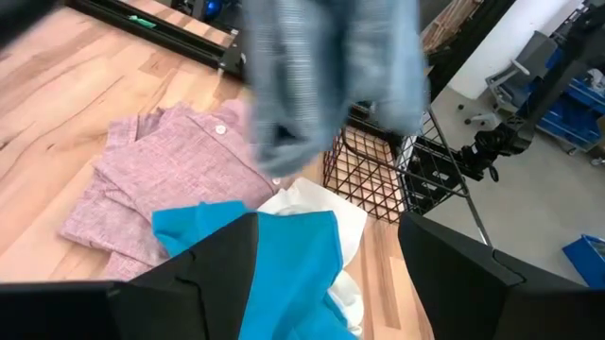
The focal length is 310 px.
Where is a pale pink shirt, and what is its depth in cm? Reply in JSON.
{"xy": [161, 189], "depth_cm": 39.6}
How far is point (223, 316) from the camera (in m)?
0.072
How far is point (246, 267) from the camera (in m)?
0.089
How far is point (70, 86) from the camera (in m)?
0.450
